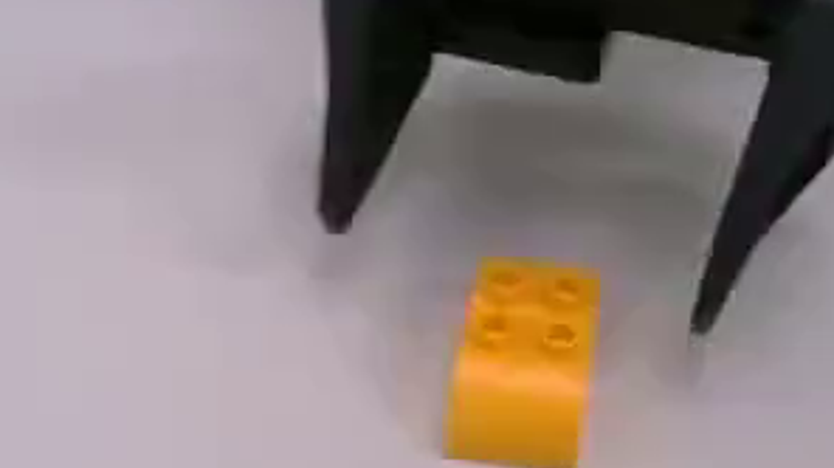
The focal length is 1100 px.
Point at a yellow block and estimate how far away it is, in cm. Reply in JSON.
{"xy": [519, 396], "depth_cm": 25.6}
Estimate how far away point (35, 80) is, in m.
0.37
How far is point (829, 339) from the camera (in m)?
0.29
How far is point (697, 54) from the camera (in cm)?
38.0
